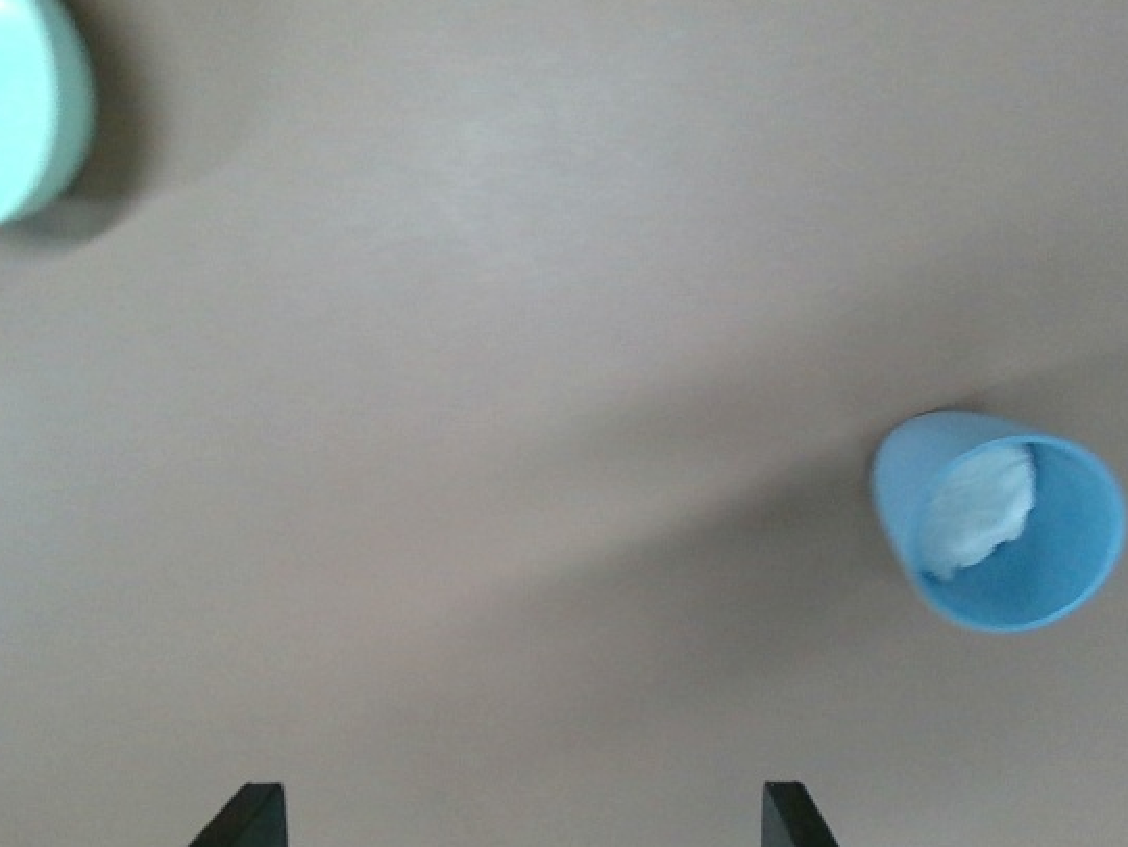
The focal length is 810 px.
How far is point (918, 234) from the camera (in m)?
0.36
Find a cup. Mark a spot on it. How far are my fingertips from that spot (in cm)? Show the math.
Where the fingertips would meet: pixel (527, 800), depth ≈ 16.4 cm
Cup: pixel (1037, 578), depth ≈ 33.1 cm
Ahead = object depth - fingertip depth = 33.1 - 16.4 = 16.7 cm
Right of the fingertips ≈ 20.0 cm
Down from the fingertips ≈ -2.8 cm
Straight-line distance = sqrt(ahead^2 + right^2 + down^2) = sqrt(16.7^2 + 20.0^2 + (-2.8)^2) = 26.2 cm
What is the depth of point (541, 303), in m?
0.39
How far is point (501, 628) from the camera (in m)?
0.44
